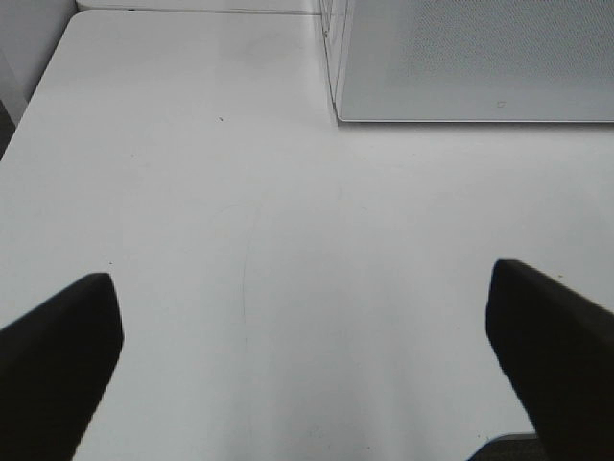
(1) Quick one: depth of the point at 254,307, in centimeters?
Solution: Roughly 39.8 cm
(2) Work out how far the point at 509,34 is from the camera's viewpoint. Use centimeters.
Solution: Roughly 46.7 cm
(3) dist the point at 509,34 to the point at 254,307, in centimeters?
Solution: Roughly 35.7 cm
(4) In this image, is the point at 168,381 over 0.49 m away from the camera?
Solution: No
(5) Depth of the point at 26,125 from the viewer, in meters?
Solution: Roughly 0.524 m
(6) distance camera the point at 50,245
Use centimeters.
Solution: Roughly 42.8 cm
